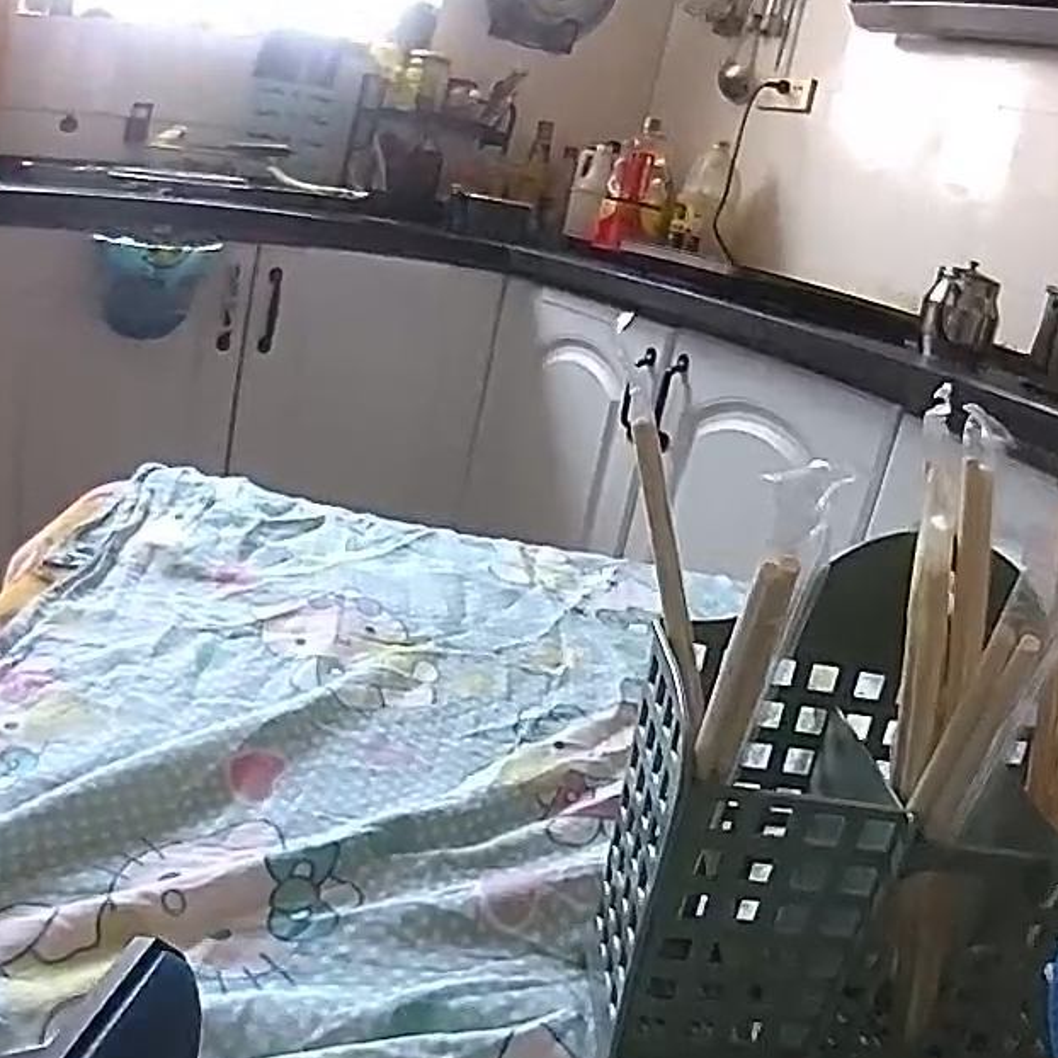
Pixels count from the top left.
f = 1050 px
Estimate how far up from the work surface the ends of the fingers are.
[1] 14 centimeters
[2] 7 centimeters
1
